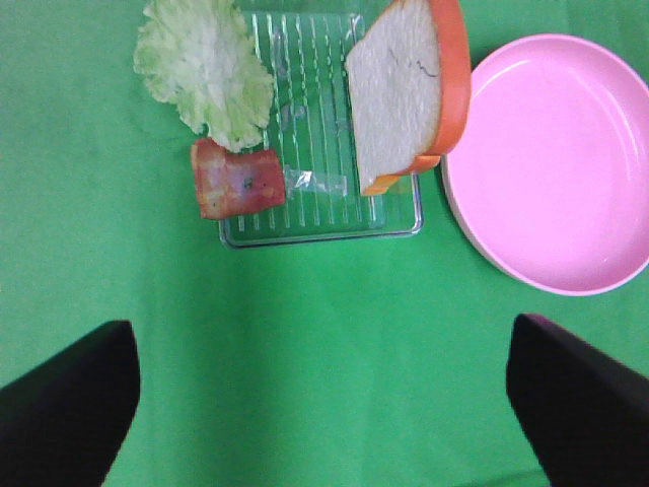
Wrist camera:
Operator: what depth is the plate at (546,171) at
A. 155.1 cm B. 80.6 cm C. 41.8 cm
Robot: C.
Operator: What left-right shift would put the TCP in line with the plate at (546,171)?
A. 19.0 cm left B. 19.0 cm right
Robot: B.
